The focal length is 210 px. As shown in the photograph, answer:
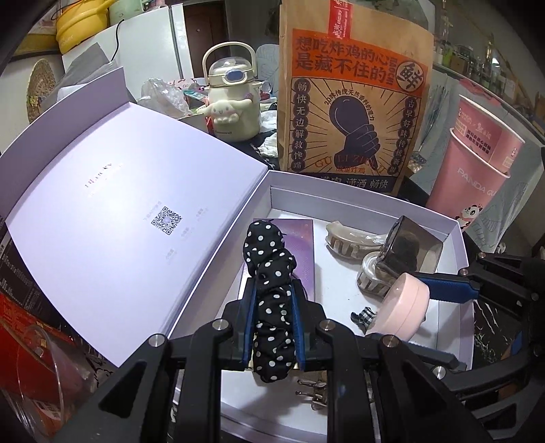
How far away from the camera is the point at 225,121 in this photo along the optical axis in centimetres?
30.9

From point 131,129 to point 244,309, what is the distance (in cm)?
21.9

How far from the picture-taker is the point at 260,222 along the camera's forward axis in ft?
0.437

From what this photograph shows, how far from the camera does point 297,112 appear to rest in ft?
0.546

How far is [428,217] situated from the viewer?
0.174 metres

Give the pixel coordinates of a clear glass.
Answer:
(37,375)

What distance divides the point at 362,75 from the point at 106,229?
0.246m

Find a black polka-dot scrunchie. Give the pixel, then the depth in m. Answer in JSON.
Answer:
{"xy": [269, 273], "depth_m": 0.111}

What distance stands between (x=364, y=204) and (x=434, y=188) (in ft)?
0.323

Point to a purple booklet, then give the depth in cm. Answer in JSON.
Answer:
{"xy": [308, 239], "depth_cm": 15.4}

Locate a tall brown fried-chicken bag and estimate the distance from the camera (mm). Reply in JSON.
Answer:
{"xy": [354, 95], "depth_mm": 151}

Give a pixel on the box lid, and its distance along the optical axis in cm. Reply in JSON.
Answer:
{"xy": [119, 222], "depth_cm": 12.9}

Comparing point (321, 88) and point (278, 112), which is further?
point (278, 112)

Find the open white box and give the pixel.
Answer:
(453, 232)

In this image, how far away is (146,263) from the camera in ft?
0.412

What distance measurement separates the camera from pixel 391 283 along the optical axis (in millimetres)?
142

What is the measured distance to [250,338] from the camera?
75 millimetres

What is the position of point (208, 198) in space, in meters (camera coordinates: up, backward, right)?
(0.027, -0.168, -0.052)

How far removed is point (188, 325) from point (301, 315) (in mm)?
92

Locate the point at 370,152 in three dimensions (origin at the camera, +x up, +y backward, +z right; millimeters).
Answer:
(83, -192, 104)

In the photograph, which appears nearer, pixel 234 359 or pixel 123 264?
pixel 234 359

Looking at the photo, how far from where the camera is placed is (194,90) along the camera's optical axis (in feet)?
1.663

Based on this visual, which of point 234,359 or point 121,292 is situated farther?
point 121,292
